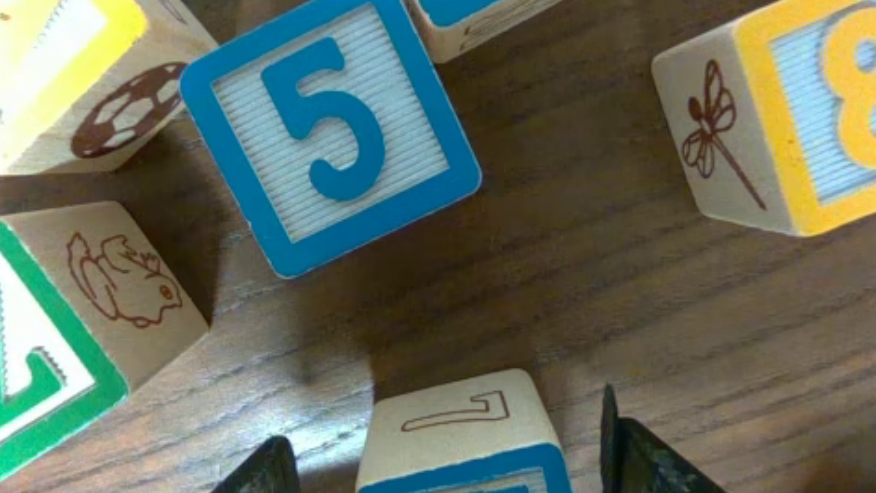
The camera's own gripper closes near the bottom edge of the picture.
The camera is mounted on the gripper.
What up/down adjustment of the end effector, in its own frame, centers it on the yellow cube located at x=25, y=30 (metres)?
up: 0.066

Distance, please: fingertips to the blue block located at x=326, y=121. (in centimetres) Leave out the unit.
5.7

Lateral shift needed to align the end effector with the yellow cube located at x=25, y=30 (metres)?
left: 0.050

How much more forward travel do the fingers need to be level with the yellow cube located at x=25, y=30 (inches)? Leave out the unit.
0.2

